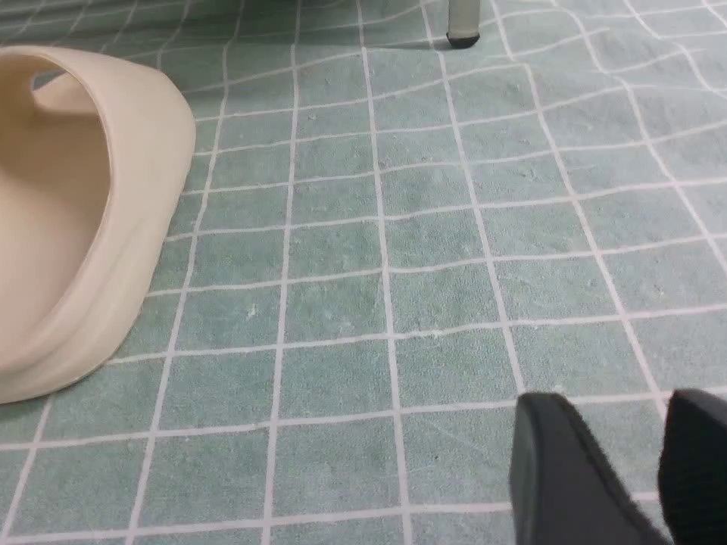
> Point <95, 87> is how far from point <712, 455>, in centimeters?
29
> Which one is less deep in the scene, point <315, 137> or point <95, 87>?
point <95, 87>
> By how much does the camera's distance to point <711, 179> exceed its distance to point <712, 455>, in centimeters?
26
